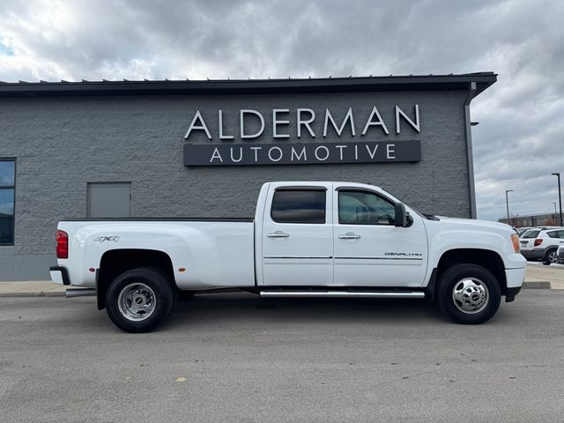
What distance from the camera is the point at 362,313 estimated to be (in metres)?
6.79

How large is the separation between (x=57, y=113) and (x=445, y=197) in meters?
11.1

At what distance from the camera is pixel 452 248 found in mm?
5887

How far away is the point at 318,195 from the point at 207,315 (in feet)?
8.90

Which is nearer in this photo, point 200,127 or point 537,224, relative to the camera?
point 200,127

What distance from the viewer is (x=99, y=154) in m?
11.5

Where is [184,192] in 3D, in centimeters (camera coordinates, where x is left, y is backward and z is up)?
(269, -1140, 52)

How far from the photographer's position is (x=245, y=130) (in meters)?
11.6

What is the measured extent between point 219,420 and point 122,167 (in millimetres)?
9591

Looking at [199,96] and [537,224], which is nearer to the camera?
[199,96]

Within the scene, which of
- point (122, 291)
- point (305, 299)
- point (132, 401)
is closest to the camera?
point (132, 401)

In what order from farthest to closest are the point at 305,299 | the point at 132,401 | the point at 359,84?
the point at 359,84, the point at 305,299, the point at 132,401

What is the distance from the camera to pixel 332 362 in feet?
14.7

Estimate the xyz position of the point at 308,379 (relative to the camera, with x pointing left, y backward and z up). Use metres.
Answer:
(-0.26, -4.02, -1.63)

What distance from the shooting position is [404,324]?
6047mm

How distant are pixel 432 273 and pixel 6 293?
29.2ft

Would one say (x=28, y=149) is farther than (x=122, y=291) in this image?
Yes

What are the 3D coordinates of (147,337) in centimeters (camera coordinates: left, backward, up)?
(181, -554, -170)

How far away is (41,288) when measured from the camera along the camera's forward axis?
9602mm

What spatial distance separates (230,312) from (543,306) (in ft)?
18.0

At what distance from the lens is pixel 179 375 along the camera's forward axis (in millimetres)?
4160

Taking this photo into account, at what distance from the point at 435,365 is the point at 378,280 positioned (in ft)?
5.56

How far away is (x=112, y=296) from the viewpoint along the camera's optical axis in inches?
223
